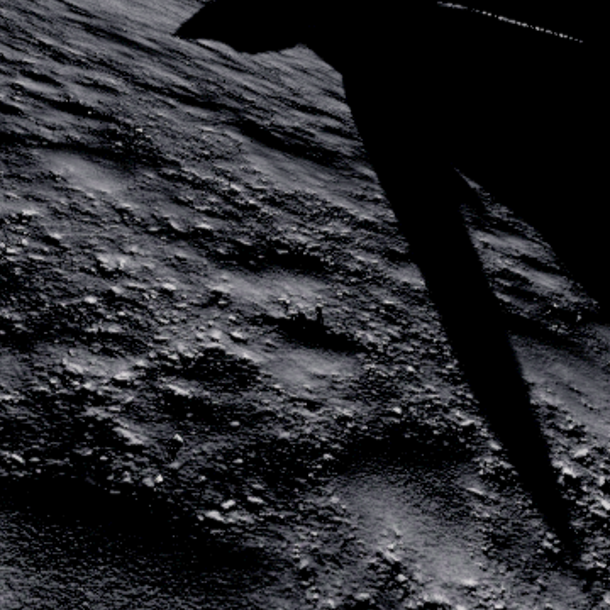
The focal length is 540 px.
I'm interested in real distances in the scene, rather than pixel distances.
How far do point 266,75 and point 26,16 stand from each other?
13.5ft

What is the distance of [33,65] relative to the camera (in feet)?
23.4

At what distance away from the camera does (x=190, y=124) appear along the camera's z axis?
23.4 ft

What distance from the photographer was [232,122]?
7.72 m

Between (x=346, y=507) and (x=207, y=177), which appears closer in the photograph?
(x=346, y=507)

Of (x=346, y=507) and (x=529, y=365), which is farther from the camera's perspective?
(x=529, y=365)

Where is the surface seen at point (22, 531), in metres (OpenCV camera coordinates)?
(-1.12, 0.90, 2.48)

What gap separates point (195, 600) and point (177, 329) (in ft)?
5.74

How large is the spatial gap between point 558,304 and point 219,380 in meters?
4.32

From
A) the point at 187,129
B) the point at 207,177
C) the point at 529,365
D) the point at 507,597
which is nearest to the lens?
the point at 507,597

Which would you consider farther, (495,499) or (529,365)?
(529,365)

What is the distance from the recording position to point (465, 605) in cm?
269

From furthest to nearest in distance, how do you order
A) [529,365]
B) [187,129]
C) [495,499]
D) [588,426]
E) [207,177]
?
[187,129] > [207,177] > [529,365] > [588,426] > [495,499]

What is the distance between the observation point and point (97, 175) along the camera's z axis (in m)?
5.20

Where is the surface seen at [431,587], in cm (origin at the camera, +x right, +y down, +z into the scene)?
(64, 137, 272)

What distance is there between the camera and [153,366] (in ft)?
11.2

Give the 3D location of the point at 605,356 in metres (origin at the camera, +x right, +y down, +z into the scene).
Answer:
(3.13, 0.54, 5.29)

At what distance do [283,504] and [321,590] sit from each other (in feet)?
1.50

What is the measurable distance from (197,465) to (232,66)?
31.0 feet

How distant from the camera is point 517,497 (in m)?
3.36

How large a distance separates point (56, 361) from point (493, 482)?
2685 mm

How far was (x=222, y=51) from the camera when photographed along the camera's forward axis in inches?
448

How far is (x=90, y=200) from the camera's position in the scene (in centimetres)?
479
